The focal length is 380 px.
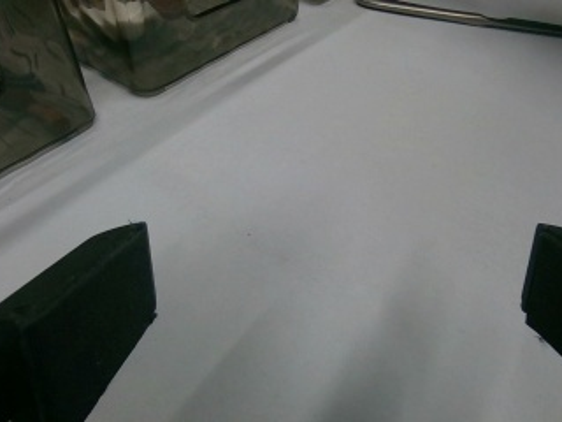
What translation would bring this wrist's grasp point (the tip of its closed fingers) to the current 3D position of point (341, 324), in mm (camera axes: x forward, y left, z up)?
(25, -6, -34)

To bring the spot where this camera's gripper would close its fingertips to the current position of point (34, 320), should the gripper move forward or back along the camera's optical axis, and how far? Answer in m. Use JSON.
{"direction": "back", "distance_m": 0.059}

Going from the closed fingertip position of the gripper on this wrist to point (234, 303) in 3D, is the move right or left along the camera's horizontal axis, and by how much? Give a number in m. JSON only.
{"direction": "left", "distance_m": 0.033}

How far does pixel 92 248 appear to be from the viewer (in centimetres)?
7.4

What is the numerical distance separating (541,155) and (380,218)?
0.119 meters

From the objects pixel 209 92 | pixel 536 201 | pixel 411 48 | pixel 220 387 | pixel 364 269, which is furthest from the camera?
pixel 411 48

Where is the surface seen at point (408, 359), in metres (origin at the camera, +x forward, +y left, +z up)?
(0.131, -0.045, -0.052)

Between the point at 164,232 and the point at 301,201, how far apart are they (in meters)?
0.060

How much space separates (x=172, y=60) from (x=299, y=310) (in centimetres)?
15.1

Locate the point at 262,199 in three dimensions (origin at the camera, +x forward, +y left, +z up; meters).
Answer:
(0.172, 0.008, 0.005)

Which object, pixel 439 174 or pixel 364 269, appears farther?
pixel 439 174

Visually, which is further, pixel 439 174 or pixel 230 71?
pixel 230 71

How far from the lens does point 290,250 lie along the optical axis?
0.512ft

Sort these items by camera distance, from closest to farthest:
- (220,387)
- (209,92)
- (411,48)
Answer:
1. (220,387)
2. (209,92)
3. (411,48)

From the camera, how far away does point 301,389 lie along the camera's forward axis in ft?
0.402

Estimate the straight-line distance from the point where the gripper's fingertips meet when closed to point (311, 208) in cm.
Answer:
6.0

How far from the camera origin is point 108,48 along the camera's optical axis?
198 mm

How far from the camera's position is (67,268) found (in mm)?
68

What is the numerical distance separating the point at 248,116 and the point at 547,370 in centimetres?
17.5

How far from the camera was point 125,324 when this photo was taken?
0.075 m

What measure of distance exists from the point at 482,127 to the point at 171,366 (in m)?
0.211

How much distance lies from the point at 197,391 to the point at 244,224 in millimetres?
67

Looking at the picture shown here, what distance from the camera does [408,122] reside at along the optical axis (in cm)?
21.9

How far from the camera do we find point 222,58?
242 millimetres

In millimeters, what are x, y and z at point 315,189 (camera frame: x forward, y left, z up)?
(179, -16, 10)

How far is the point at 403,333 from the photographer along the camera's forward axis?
0.137 m

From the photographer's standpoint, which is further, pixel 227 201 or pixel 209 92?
pixel 209 92
